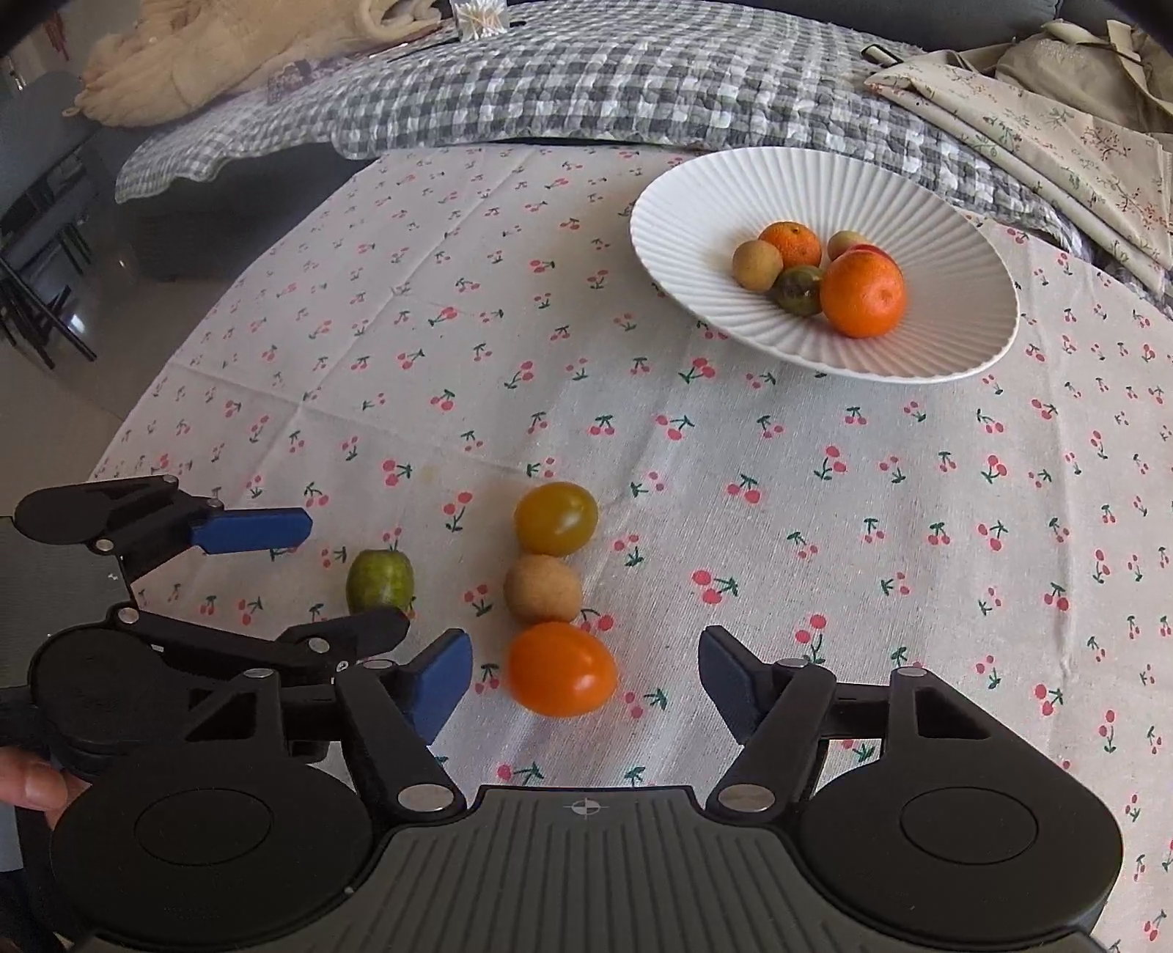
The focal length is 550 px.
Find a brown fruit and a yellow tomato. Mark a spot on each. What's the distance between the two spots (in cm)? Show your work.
Brown fruit: at (542, 589), depth ≈ 19.0 cm
Yellow tomato: at (554, 517), depth ≈ 20.1 cm
Offset across the image ≈ 2.5 cm
Depth offset = 20.1 - 19.0 = 1.1 cm
Distance = √(offset across the image² + depth offset²) = √(2.5² + 1.1²) = 2.7 cm
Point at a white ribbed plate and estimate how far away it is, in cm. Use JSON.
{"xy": [681, 219], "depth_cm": 27.4}
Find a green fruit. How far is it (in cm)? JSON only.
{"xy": [380, 580], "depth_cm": 20.1}
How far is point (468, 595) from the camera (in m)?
0.21
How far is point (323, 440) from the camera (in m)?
0.27
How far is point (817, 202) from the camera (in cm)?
28.4
